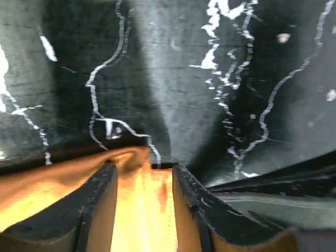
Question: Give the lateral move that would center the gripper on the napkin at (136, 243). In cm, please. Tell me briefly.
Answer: From here, 0.5 cm to the left.

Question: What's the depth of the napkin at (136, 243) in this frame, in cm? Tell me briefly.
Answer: Depth: 17.3 cm.

